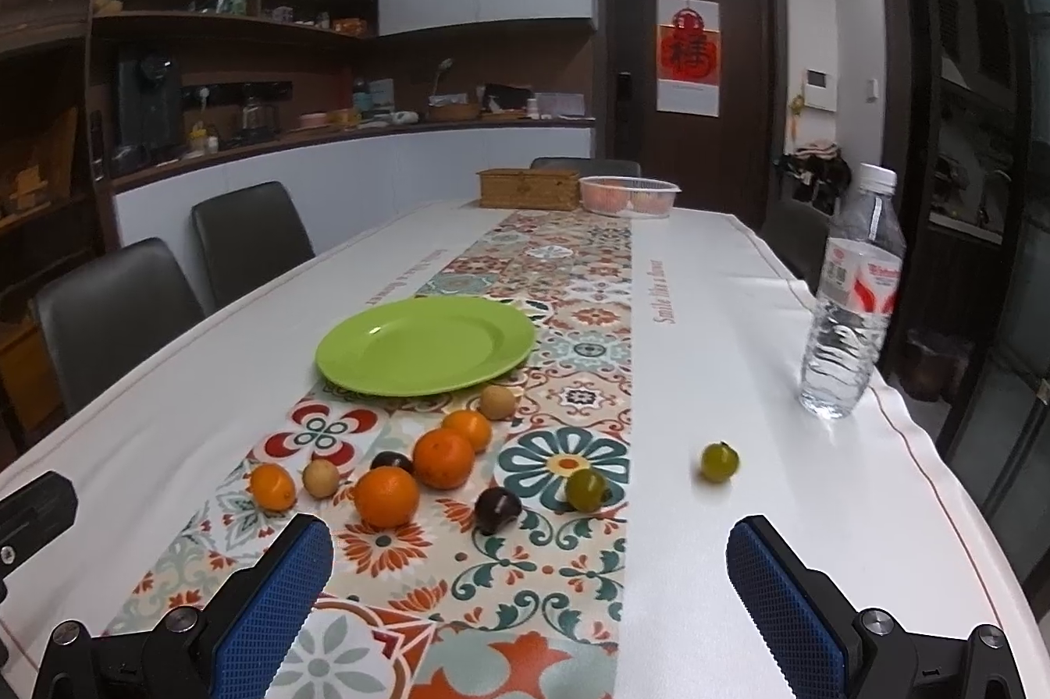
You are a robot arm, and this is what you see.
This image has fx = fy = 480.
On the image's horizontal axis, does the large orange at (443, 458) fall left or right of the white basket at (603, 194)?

left

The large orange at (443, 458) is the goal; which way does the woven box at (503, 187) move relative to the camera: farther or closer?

closer

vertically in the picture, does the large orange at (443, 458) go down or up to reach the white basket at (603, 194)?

up

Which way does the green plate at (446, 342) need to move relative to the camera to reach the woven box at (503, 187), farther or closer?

farther

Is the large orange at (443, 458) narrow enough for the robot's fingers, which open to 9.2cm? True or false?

true

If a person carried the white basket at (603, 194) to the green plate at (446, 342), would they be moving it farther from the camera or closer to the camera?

closer

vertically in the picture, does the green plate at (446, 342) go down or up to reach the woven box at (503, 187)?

up

